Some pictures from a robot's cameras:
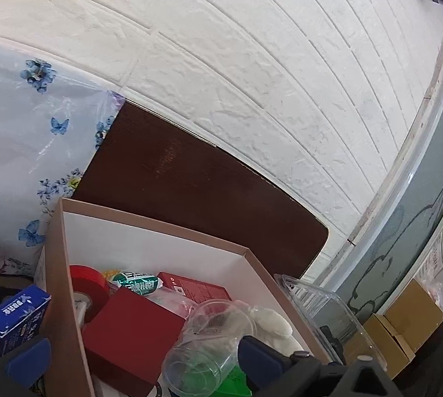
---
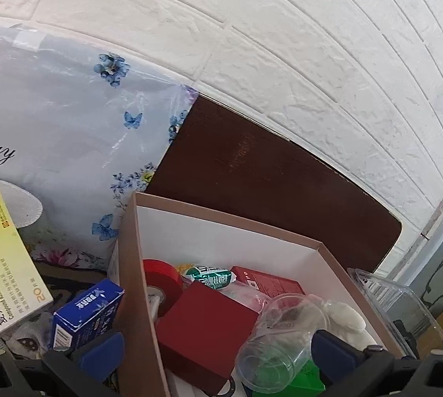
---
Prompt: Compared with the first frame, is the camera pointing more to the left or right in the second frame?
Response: Left

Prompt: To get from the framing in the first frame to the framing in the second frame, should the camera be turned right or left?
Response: Left

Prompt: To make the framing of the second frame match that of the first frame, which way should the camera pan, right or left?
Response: Right

